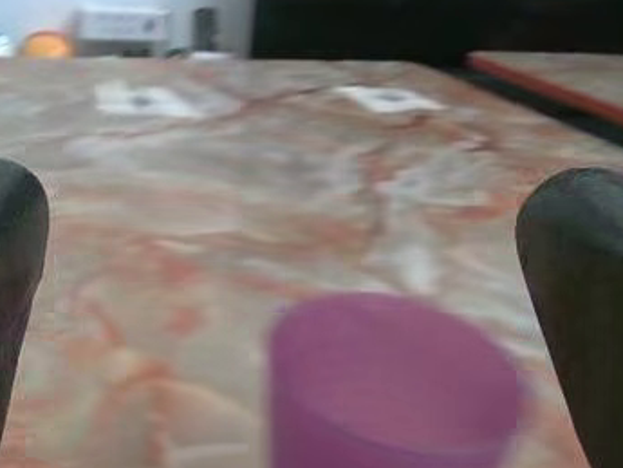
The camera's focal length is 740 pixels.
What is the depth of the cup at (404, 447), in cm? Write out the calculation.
True size ~ 6.0 cm
Endpoints: (271, 447), (508, 447)
Size in the image = 508 - 271 = 237 px
Depth = focal length * true size / size in the image = 740 * 6.0 / 237 = 18.7 cm
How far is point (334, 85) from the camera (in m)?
0.871
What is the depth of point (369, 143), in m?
0.668
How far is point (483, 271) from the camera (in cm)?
44.4
